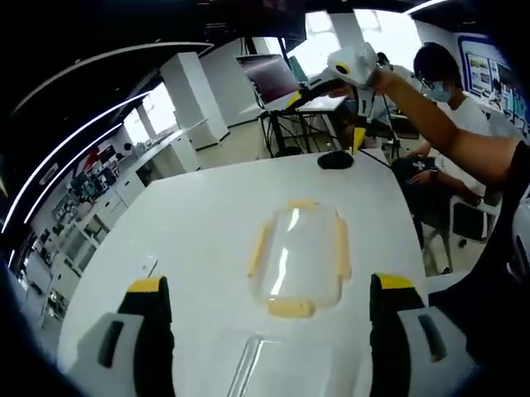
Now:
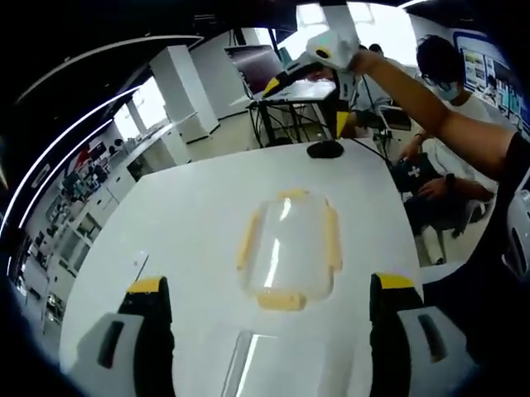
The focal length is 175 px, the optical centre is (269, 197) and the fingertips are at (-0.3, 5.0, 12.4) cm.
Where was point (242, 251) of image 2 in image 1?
[253, 259]
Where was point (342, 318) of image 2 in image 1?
[350, 325]
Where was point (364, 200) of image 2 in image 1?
[374, 212]
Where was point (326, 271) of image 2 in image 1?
[335, 280]
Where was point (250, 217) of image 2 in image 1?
[262, 226]
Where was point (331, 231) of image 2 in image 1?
[340, 241]
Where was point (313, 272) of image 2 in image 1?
[322, 281]
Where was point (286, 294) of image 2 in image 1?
[295, 302]
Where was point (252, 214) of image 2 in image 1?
[264, 223]
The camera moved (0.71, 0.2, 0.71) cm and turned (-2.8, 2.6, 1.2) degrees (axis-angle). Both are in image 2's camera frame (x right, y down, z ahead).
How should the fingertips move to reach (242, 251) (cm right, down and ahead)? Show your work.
Same point in image 1: (253, 259)
Lens distortion: small
With the camera's turn undone = (253, 259) rotated by (2.8, -2.6, -1.2) degrees = (246, 250)
Disparity in x = 246 - 242 = 4 px, too small to triangulate
Estimated depth ≈ 28.6 cm
Right of the camera ≈ -4.6 cm
Down from the camera ≈ 9.3 cm
From the fingertips = (right, down, depth) - fingertips = (-4.6, 9.3, 28.6) - (-0.3, 5.0, 12.4) = (-4.3, 4.3, 16.2) cm
Is that point where the fingertips would close? no
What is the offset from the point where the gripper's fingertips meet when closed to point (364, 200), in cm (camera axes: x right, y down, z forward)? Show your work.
Same point in image 1: (374, 212)
Lens distortion: too large to triangulate
Estimated depth ≈ 30.5 cm
Right of the camera ≈ 18.6 cm
Down from the camera ≈ 0.6 cm
From the fingertips = (right, down, depth) - fingertips = (18.6, 0.6, 30.5) - (-0.3, 5.0, 12.4) = (18.9, -4.4, 18.1) cm
Is that point where the fingertips would close? no
